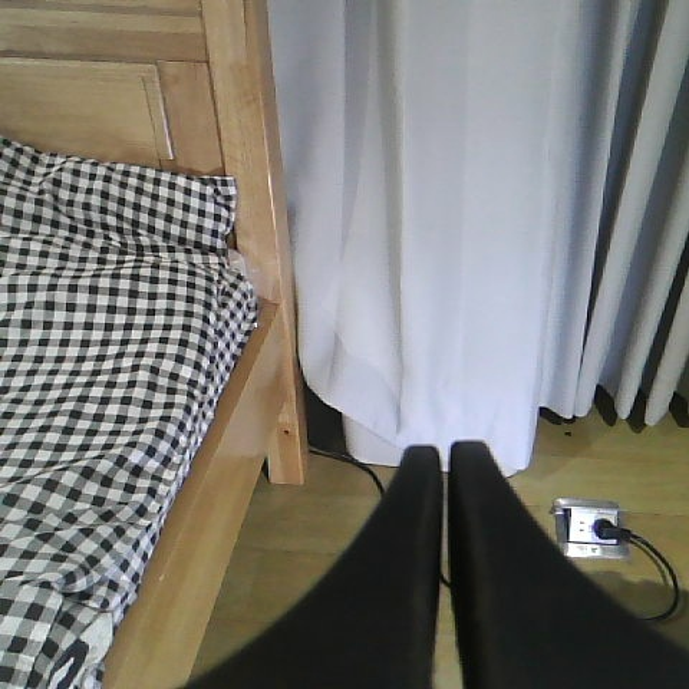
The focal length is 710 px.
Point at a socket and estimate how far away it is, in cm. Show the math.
Position in the image: (576, 516)
Opposite edges: (589, 500), (589, 557)
Span in the image = 557 − 500 = 57 px
Real span ≈ 9.9 cm
Depth = focal length × real span / span in the image = 710 × 9.9 / 57 = 123.3 cm
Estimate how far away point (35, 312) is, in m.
0.785
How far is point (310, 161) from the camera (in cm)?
106.6
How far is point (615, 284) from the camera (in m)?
1.268
